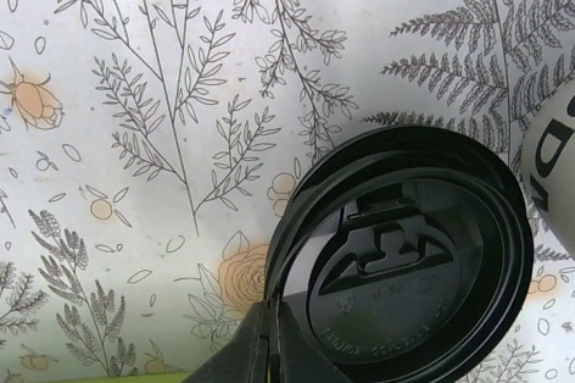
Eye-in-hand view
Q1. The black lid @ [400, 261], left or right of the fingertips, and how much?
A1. 4.5 cm right

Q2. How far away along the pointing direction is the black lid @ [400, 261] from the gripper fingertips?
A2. 2.3 cm

